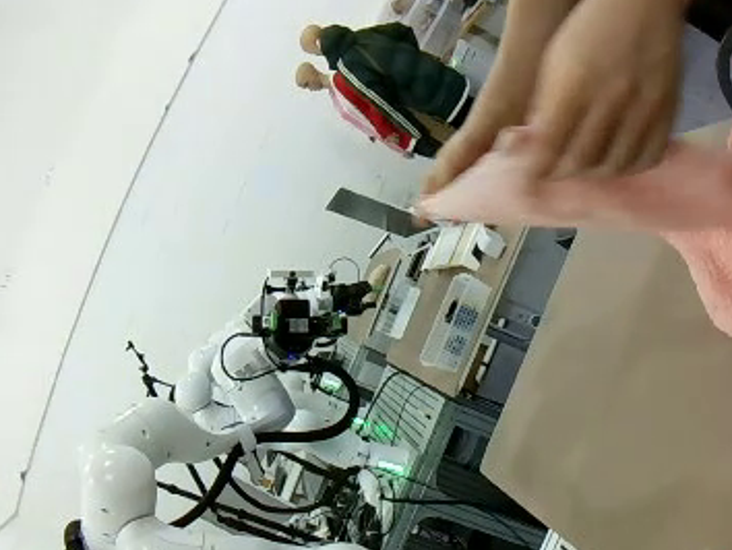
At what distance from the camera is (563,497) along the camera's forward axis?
908 millimetres

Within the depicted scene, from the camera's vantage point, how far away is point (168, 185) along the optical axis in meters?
3.976

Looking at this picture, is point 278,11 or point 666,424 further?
point 278,11

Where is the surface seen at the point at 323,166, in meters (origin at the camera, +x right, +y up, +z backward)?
(-0.239, 0.601, -4.112)

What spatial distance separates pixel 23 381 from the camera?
3.863m

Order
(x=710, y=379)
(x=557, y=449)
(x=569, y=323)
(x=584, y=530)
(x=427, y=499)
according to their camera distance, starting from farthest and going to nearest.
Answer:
(x=427, y=499), (x=569, y=323), (x=557, y=449), (x=584, y=530), (x=710, y=379)

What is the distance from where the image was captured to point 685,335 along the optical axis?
0.803m

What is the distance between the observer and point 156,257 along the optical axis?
397.3cm

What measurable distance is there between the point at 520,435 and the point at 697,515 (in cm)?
48.9

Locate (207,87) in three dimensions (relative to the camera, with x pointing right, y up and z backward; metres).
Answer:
(-0.876, 1.036, -3.989)

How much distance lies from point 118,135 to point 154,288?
86.1 cm

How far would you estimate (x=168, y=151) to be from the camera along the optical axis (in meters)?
3.969

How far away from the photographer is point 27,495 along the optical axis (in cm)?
388.3

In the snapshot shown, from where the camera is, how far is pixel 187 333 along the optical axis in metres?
4.009

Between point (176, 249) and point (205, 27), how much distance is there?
1.236m

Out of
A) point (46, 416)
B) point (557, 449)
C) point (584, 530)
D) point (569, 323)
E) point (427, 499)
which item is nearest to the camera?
point (584, 530)

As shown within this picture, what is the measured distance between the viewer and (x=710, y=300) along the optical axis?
29.23 inches

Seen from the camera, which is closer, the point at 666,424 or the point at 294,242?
the point at 666,424

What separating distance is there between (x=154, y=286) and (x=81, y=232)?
1.661 feet

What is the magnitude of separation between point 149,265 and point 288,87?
4.002 ft

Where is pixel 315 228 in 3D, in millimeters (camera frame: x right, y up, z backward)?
(-280, 258, -4111)

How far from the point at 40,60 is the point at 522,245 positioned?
304.5 centimetres

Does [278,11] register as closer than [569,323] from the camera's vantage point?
No
